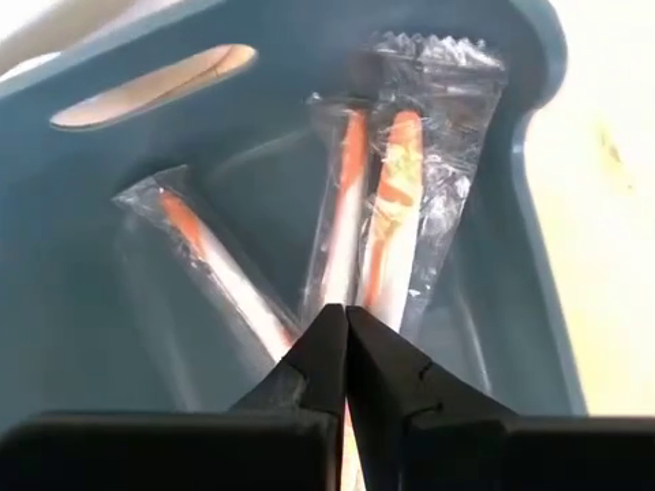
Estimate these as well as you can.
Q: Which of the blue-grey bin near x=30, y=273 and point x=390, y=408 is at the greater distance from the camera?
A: My answer is the blue-grey bin near x=30, y=273.
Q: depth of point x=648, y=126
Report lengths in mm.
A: 135 millimetres, roughly.
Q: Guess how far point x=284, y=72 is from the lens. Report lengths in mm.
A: Maybe 121 millimetres.
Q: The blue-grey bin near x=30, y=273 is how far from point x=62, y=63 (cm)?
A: I'd say 6.3 centimetres.
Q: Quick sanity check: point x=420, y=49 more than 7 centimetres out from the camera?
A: Yes
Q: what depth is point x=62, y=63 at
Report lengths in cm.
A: 8.9 centimetres from the camera.
